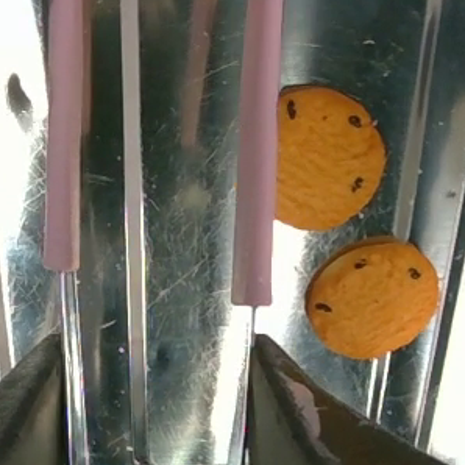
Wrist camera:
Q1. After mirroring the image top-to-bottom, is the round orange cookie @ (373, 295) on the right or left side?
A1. Right

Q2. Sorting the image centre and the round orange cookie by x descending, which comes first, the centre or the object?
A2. The object

